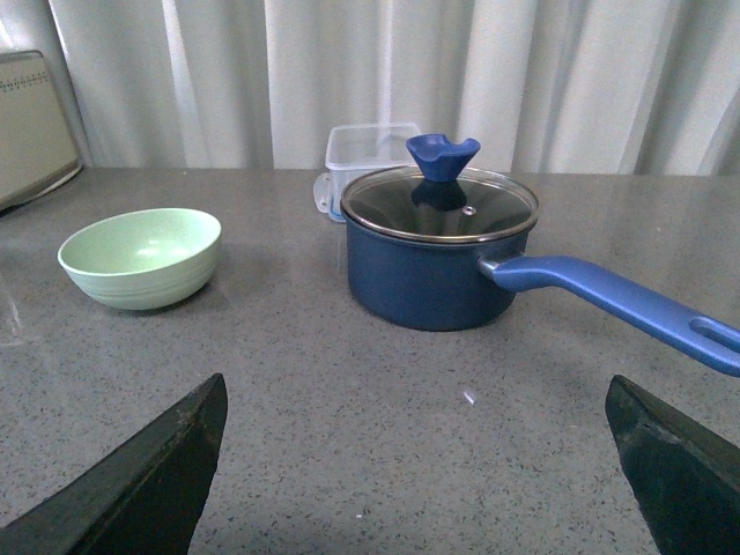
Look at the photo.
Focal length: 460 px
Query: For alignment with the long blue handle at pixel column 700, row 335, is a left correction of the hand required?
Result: no
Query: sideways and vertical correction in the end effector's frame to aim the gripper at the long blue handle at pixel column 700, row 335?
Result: 15.8 cm right and 6.9 cm down
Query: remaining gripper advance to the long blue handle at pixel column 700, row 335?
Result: 11.1 cm
